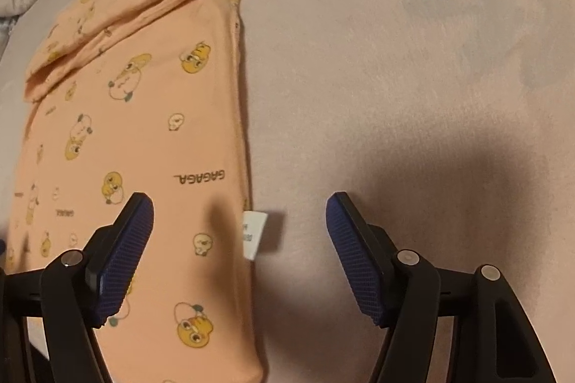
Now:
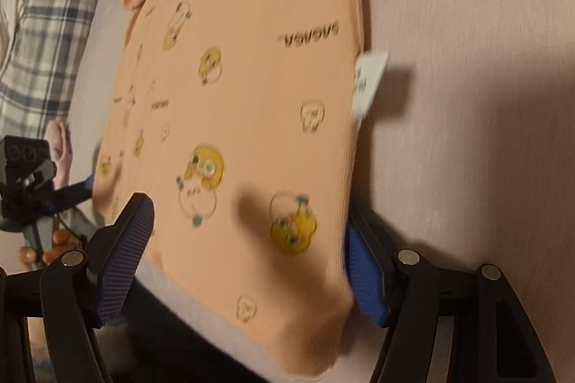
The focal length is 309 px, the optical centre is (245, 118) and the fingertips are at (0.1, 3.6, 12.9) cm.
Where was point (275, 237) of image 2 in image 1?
[181, 335]
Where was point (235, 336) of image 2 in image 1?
out of view
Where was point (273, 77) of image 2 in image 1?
[168, 211]
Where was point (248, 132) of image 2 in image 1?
[149, 255]
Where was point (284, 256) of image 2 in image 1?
[191, 349]
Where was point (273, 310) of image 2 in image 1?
out of view
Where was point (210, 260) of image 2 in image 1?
[129, 355]
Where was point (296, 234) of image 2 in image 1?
[198, 333]
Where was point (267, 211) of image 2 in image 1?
[172, 316]
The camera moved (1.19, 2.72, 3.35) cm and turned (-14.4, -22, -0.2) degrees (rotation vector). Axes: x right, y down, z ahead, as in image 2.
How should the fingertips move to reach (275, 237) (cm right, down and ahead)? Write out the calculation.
In image 1: (181, 335)
Lens distortion: too large to triangulate
Depth ~ 12.0 cm
Right of the camera ~ 1.2 cm
Down from the camera ~ 4.9 cm
Offset = (right, down, depth) - fingertips = (1.2, 4.9, 12.0) - (0.1, 3.6, 12.9) = (1.1, 1.3, -0.9) cm
If I closed now, would that point be between the fingertips? yes
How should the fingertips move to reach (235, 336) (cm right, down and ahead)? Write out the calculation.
In image 1: out of view, so can't triangulate
Depth ~ 13.8 cm
Right of the camera ~ -0.5 cm
Down from the camera ~ 11.8 cm
Offset = (right, down, depth) - fingertips = (-0.5, 11.8, 13.8) - (0.1, 3.6, 12.9) = (-0.6, 8.2, 0.9) cm
If I closed now, would that point be between the fingertips? no
